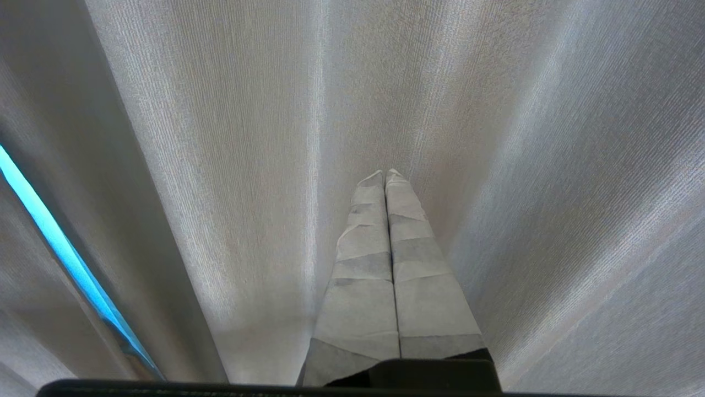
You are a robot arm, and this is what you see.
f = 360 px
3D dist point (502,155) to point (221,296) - 37cm
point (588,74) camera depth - 26cm
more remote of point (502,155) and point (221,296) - point (221,296)
